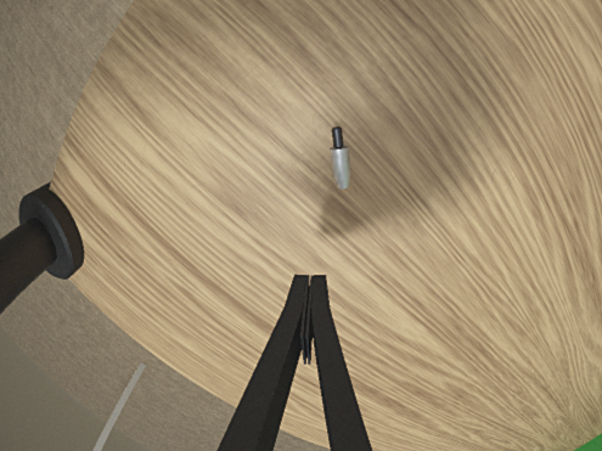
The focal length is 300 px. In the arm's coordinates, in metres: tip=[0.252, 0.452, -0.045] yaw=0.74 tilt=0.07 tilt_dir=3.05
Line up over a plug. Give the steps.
Plug: at (339, 159)
Where the gripper would land: (320, 238)
Error right in the picture ≈ 0.012 m
Error up in the picture ≈ 0.053 m
Picture right, in the arm's axes = (cos(yaw), sin(yaw)) = (cos(0.74), sin(0.74)) = (0.738, 0.674)
Picture up, in the arm's axes = (-sin(yaw), cos(yaw)) = (-0.674, 0.738)
Move = error right * picture right + error up * picture up = 0.012 * (0.738, 0.674) + 0.053 * (-0.674, 0.738) = (-0.027, 0.047) m
Goal = tip + move = (0.252, 0.452) + (-0.027, 0.047) = (0.225, 0.499) m
Length of the move = sqrt((-0.027)^2 + 0.047^2) = 0.054 m
Lined up to begin with (within 0.02 m)? 0.054 >= 0.02, so no
